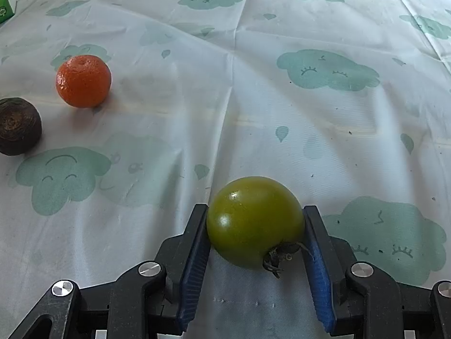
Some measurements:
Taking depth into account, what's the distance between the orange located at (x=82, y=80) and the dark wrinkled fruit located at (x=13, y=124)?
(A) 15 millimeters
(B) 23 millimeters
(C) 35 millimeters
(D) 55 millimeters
(D) 55 millimeters

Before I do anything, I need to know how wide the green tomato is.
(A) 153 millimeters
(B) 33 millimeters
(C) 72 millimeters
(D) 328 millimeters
(B) 33 millimeters

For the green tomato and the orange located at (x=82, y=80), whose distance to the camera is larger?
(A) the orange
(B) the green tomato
(A) the orange

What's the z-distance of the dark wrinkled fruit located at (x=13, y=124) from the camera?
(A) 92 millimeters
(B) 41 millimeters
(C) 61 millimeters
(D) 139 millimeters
(D) 139 millimeters

